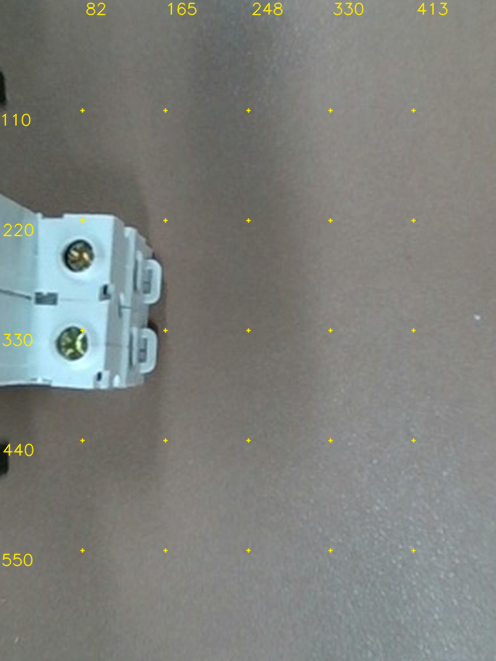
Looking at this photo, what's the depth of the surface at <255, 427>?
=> 0.179 metres
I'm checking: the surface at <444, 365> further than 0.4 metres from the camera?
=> No
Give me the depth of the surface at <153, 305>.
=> 0.183 metres
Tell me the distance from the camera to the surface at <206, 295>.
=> 0.182 metres
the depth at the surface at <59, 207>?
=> 0.188 metres
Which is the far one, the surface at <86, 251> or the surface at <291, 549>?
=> The surface at <291, 549>
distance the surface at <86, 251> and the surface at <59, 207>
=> 0.048 metres
